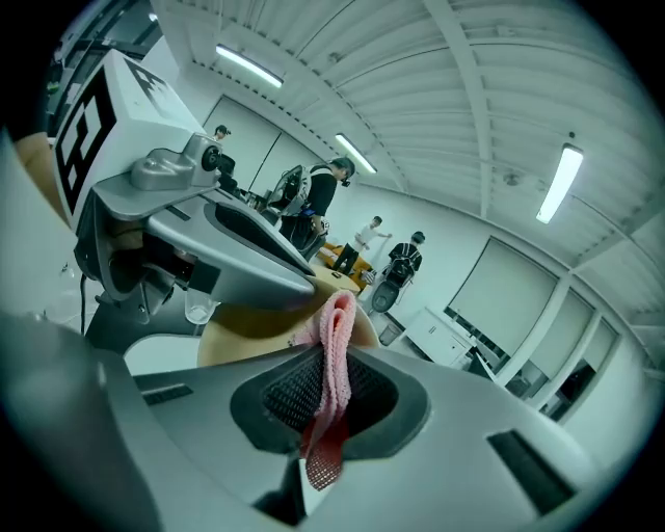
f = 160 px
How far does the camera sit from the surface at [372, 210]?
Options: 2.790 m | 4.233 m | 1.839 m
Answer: 4.233 m
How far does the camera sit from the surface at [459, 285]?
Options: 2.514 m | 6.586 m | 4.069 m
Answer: 2.514 m
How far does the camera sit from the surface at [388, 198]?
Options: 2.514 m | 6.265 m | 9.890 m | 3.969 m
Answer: 3.969 m
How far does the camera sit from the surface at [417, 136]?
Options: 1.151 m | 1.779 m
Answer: 1.779 m
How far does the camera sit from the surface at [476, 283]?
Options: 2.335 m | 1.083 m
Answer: 2.335 m
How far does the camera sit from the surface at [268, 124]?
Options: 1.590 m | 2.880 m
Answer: 2.880 m
